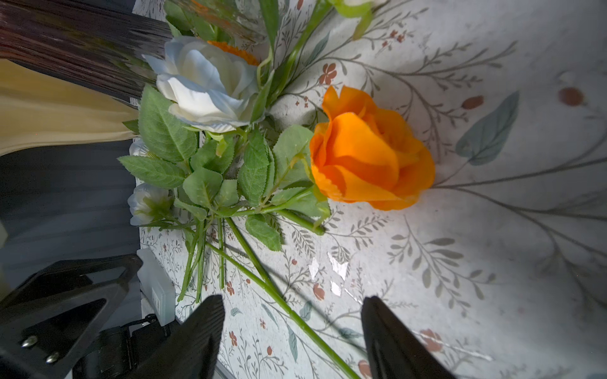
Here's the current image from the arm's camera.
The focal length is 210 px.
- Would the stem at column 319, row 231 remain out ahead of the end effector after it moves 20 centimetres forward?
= no
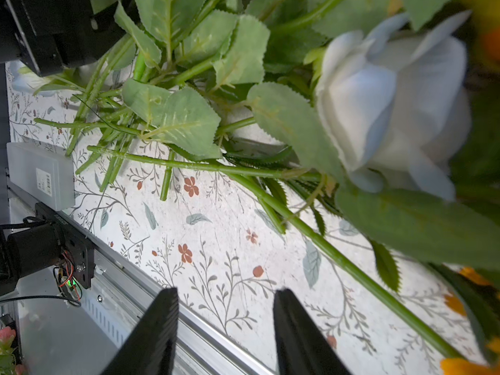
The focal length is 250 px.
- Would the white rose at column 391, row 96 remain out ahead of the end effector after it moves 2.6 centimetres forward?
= no
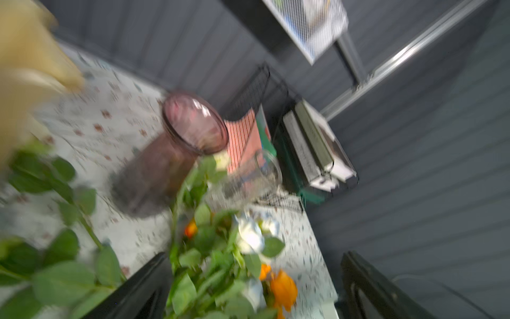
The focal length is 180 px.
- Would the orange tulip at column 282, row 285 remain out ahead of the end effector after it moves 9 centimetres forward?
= yes
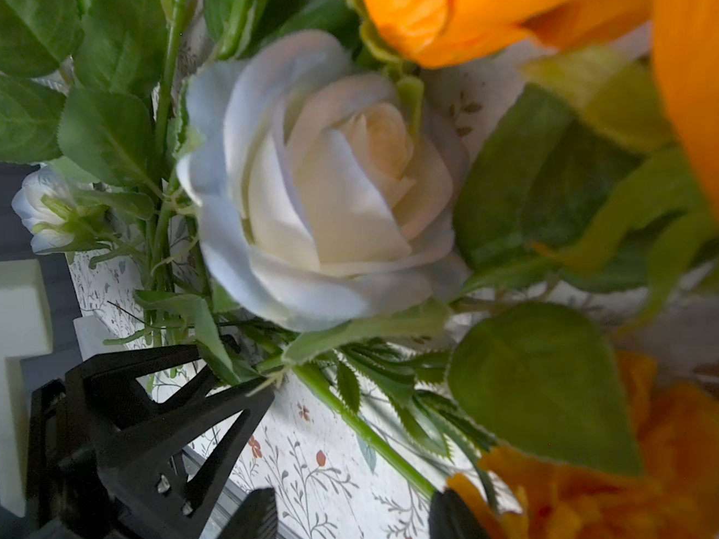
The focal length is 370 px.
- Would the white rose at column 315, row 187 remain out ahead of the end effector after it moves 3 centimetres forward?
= no
